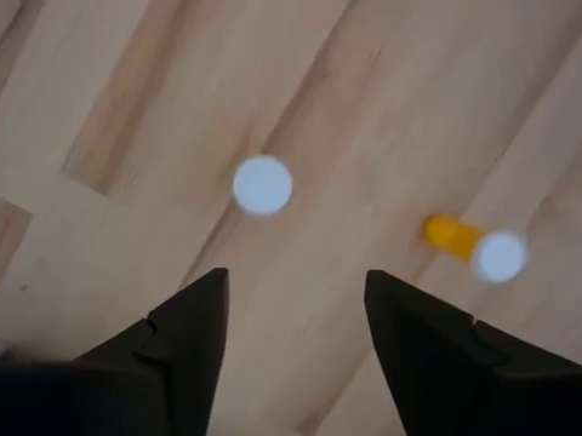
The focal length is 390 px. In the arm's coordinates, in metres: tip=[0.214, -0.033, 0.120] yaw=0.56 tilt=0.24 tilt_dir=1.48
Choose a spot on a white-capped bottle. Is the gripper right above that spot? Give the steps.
White-capped bottle: pixel (262, 185)
Going straight down, the gripper lands at: (251, 218)
Offset right in the picture ~ -0.001 m
Offset up in the picture ~ 0.024 m
Picture right, in the arm's axes = (cos(yaw), sin(yaw)) = (cos(0.56), sin(0.56)) = (0.847, 0.531)
Picture up, in the arm's axes = (-sin(yaw), cos(yaw)) = (-0.531, 0.847)
Move = offset right * picture right + offset up * picture up = -0.001 * (0.847, 0.531) + 0.024 * (-0.531, 0.847) = (-0.014, 0.020) m
New position = tip + move = (0.214, -0.033) + (-0.014, 0.020) = (0.200, -0.013) m
Length of the move = sqrt((-0.014)**2 + 0.020**2) = 0.024 m
Lined up (within 0.02 m)? 0.024 >= 0.02, so no
